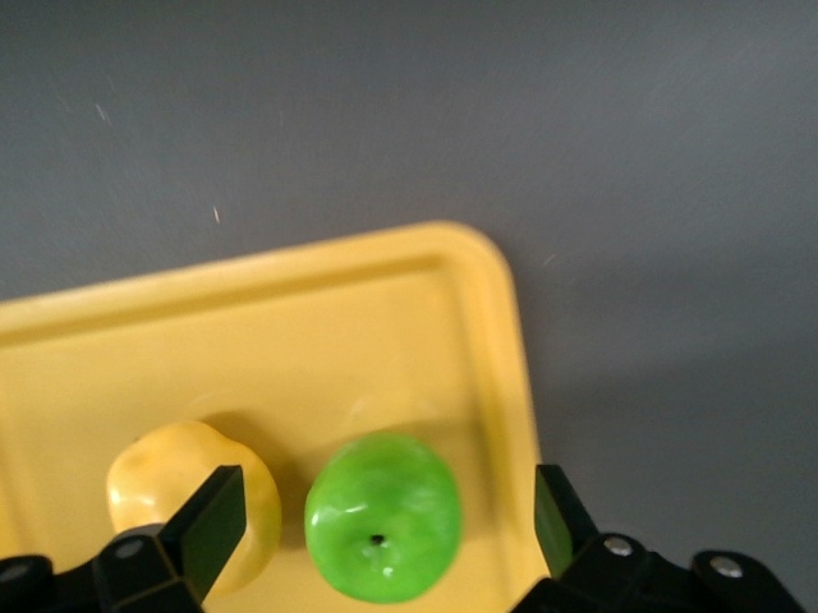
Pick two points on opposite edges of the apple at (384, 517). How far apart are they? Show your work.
Actual size ≈ 7.2 cm
Edges: (306, 517), (462, 517)
Apparent size = 462 - 306 = 156 px
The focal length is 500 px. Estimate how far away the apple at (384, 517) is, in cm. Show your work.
Depth = focal length * actual size / apparent size = 500 * 7.2 / 156 = 23.1 cm
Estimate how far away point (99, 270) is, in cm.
26.6
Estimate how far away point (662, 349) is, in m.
0.275
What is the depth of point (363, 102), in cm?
25.7
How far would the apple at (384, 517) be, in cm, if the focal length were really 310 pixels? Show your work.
Depth = focal length * actual size / apparent size = 310 * 7.2 / 156 = 14.3 cm
